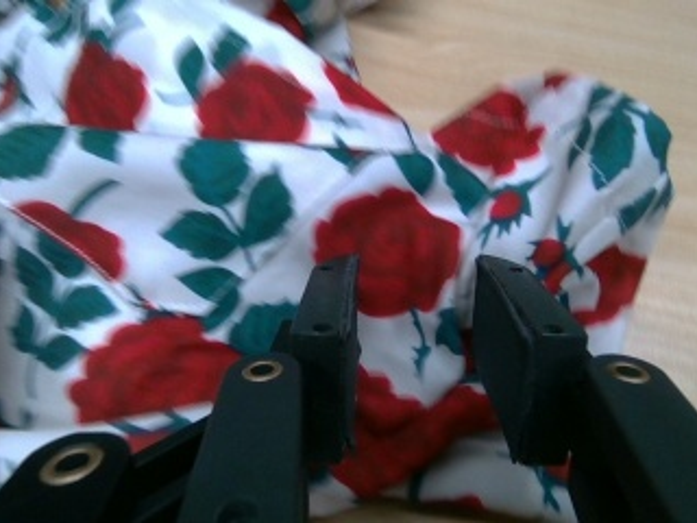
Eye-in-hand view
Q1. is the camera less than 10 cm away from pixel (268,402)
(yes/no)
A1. yes

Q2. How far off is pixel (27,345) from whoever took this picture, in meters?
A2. 0.104 m

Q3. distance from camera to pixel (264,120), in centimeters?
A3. 13.9 cm

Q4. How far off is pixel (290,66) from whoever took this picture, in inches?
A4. 5.4 in

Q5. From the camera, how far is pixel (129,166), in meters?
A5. 0.116 m

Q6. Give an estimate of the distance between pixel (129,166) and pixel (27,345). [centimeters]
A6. 4.5 cm

